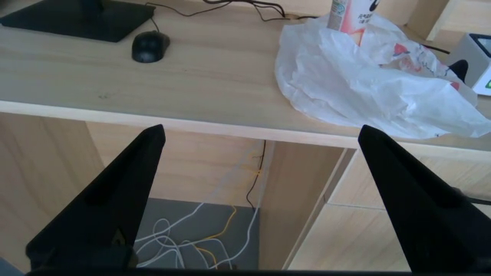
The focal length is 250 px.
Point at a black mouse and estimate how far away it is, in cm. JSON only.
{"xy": [149, 47], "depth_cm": 39.9}
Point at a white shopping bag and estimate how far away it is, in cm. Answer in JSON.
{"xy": [368, 73], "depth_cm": 25.5}
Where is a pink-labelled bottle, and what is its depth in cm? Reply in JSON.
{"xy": [349, 14], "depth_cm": 34.5}
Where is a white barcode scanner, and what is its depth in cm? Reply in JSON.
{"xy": [479, 65], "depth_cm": 41.3}
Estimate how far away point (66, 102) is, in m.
0.313
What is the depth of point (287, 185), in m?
0.667
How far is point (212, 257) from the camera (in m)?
1.060
